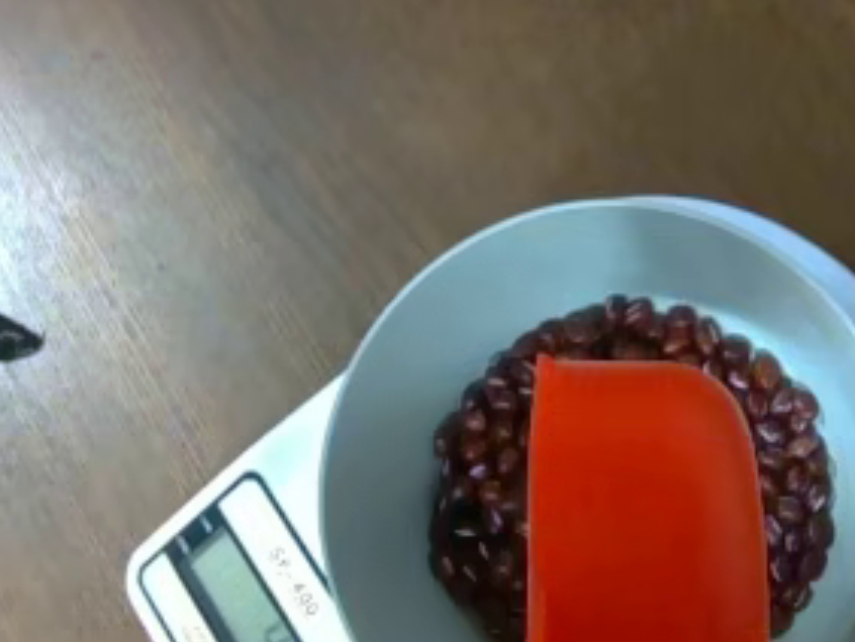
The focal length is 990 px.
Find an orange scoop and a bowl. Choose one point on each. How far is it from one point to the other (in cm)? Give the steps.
Orange scoop: pixel (647, 507), depth ≈ 10.7 cm
Bowl: pixel (571, 252), depth ≈ 21.9 cm
Gap across the image ≈ 4.4 cm
Depth gap = 21.9 - 10.7 = 11.2 cm
Total distance = √(gap across the image² + depth gap²) = √(4.4² + 11.2²) = 12.0 cm
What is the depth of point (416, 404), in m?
0.23
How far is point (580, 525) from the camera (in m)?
0.11
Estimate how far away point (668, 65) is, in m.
0.29
